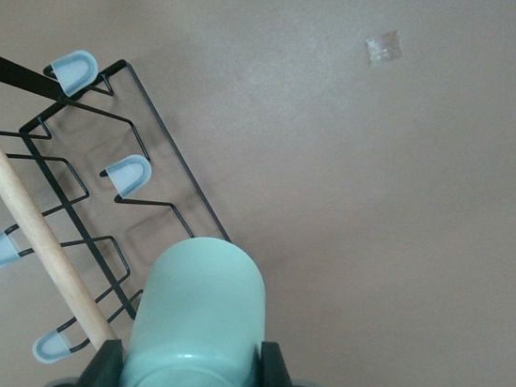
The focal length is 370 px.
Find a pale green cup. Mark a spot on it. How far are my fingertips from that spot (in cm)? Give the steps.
Where the fingertips would meet: at (193, 359), depth ≈ 16.4 cm
Pale green cup: at (189, 385), depth ≈ 13.1 cm
Ahead = object depth − fingertip depth = 13.1 − 16.4 = -3.3 cm
Right of the fingertips ≈ 0.1 cm
Down from the fingertips ≈ -0.2 cm
Distance = √(ahead² + right² + down²) = √((-3.3)² + 0.1² + (-0.2)²) = 3.3 cm
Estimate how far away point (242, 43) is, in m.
0.334
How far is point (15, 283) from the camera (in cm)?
40.0
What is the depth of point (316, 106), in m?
0.336
